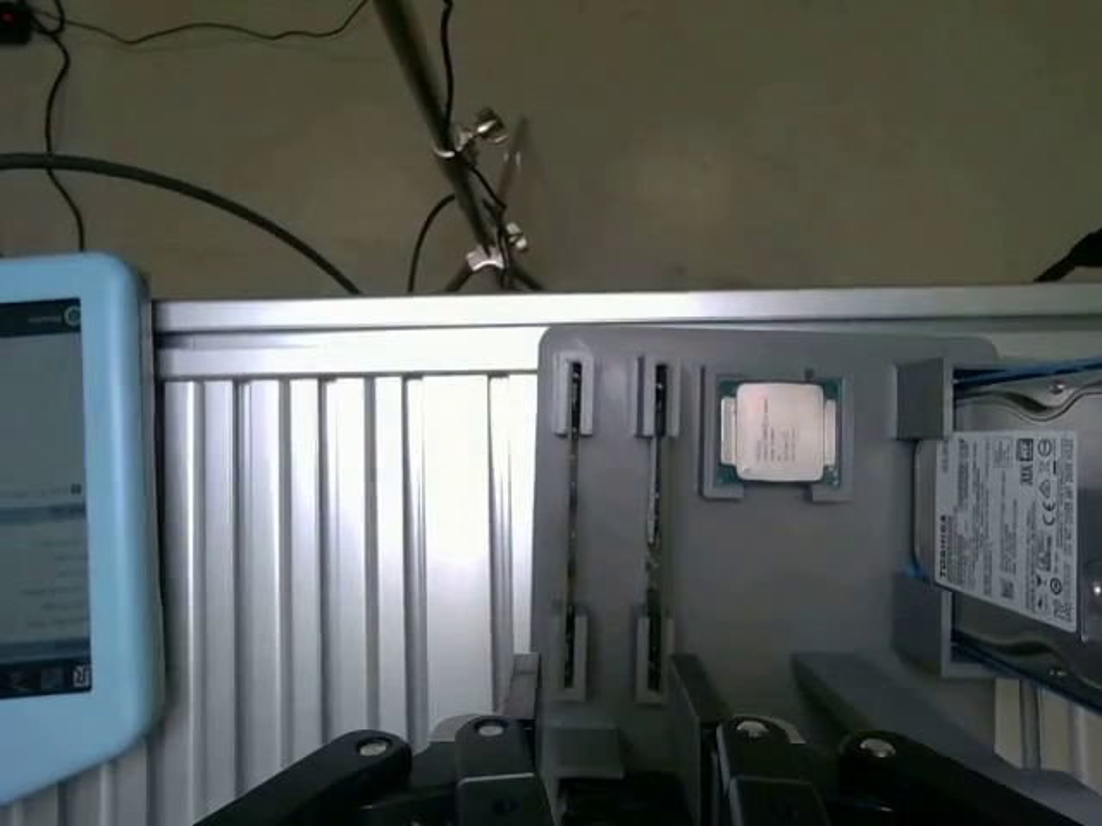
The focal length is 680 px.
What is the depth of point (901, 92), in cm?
118.8
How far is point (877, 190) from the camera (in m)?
1.175
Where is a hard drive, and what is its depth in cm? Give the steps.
Position in the image: (1008, 491)
Edge pixels: (1008, 381), (1008, 670)
Apparent size = 670 − 381 = 289 px
Actual size ≈ 10.3 cm
Depth = focal length × actual size / apparent size = 680 × 10.3 / 289 = 24.2 cm
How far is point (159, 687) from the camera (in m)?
0.285
